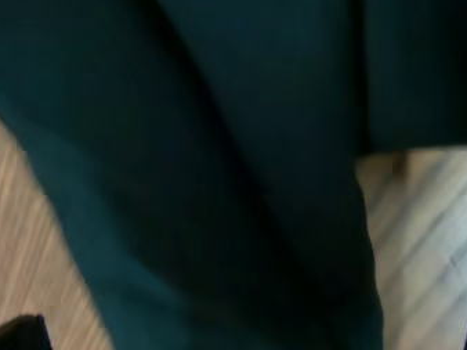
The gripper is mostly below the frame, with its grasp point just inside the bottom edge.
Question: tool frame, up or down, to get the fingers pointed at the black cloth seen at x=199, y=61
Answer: For pointing at the black cloth seen at x=199, y=61, the required vertical shift in the tool frame is up.

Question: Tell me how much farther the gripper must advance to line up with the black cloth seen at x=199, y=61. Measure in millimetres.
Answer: The approach depth from the fingertips to the black cloth seen at x=199, y=61 is about 61 mm.

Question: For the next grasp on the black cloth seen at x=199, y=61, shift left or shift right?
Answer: For alignment with the black cloth seen at x=199, y=61, the direction of travel is left.

